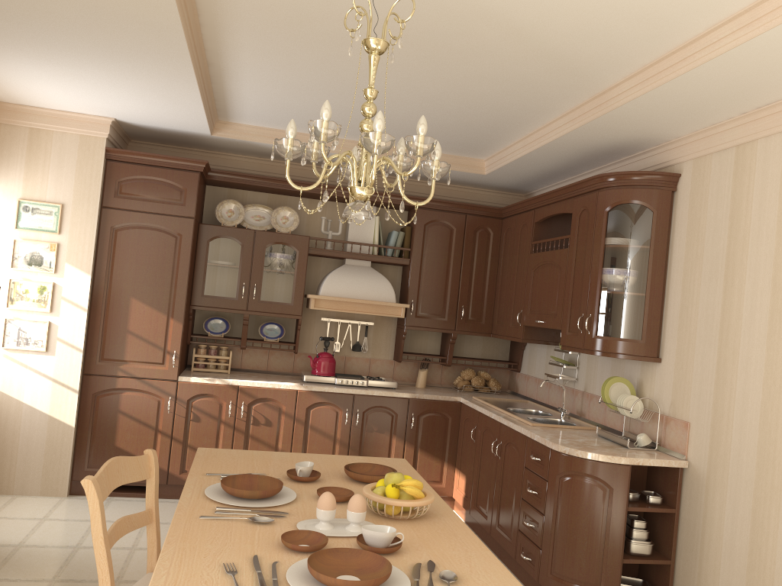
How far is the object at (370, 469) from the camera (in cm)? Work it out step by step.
Edge pixels: (344, 466), (395, 471)
Physical span ≈ 19.4 cm
Apparent span = sqrt((395 - 344)^2 + (471 - 466)^2) = 51 px
Focal length ≈ 680 px
Depth = focal length * physical span / apparent span = 680 * 19.4 / 51 = 258.7 cm
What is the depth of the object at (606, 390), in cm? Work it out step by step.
Edge pixels: (612, 376), (609, 404)
Physical span ≈ 16.0 cm
Apparent span = sqrt((612 - 609)^2 + (404 - 376)^2) = 28 px
Depth = focal length * physical span / apparent span = 680 * 16.0 / 28 = 388.6 cm
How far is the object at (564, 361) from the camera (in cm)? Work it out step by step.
Edge pixels: (551, 356), (576, 366)
Physical span ≈ 18.4 cm
Apparent span = sqrt((576 - 551)^2 + (366 - 356)^2) = 27 px
Depth = focal length * physical span / apparent span = 680 * 18.4 / 27 = 463.4 cm
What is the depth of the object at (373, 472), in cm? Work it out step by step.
Edge pixels: (344, 468), (396, 471)
Physical span ≈ 19.9 cm
Apparent span = sqrt((396 - 344)^2 + (471 - 468)^2) = 52 px
Depth = focal length * physical span / apparent span = 680 * 19.9 / 52 = 260.2 cm
